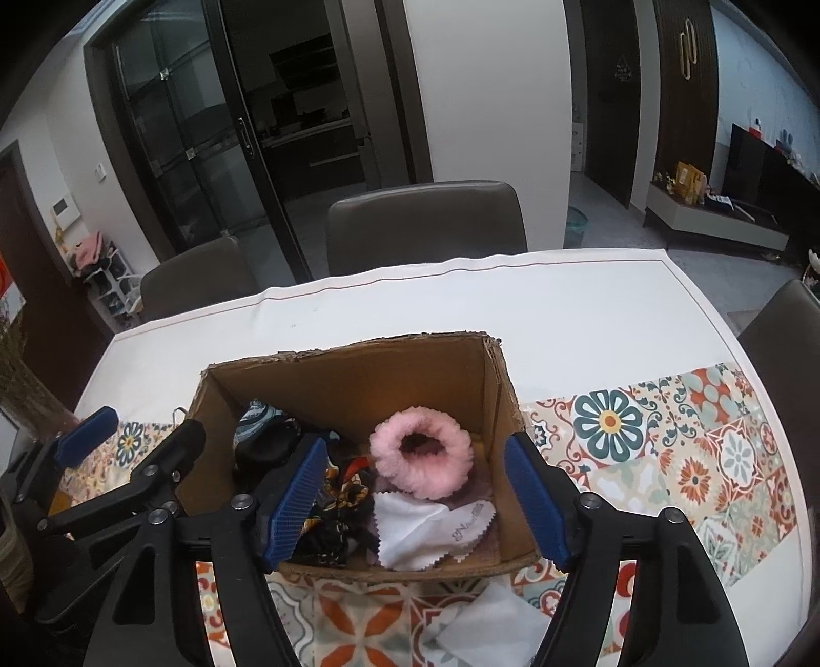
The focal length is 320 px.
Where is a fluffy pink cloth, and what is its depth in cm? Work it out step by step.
Position in the image: (436, 475)
Opposite edges: (396, 486), (450, 416)
Span in the image = sqrt((450 - 396)^2 + (486 - 416)^2) = 88 px
True span: about 7.1 cm
Depth = focal length * true span / span in the image = 320 * 7.1 / 88 = 25.8 cm
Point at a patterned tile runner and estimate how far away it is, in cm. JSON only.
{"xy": [641, 469], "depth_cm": 25.7}
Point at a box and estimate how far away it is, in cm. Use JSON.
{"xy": [346, 390], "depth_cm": 25.0}
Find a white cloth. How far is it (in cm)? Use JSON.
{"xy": [416, 531], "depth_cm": 22.2}
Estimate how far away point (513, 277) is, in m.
0.49
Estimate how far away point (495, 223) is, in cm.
53.1
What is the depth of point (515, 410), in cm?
16.7
